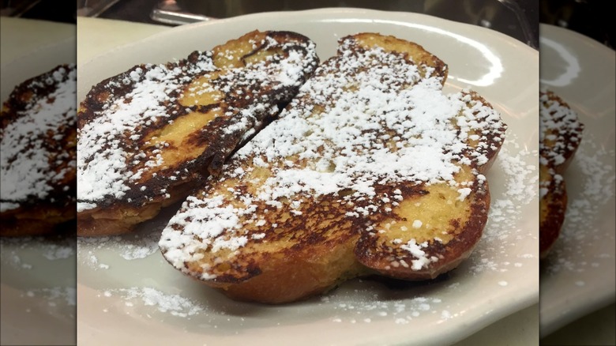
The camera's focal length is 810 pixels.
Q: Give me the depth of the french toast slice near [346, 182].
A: 0.291 meters
